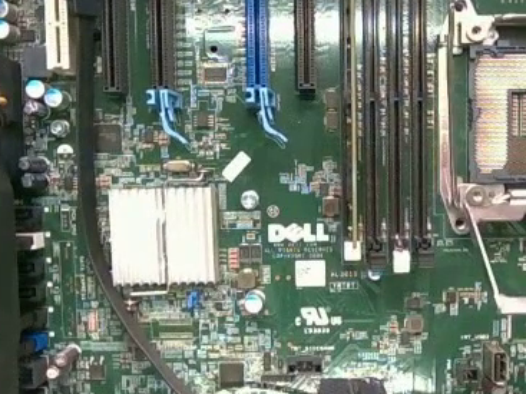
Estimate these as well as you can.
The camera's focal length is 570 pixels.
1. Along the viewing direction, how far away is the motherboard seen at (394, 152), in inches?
9.6
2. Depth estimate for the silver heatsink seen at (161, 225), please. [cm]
23.9
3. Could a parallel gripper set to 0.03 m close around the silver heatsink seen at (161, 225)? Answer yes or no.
no
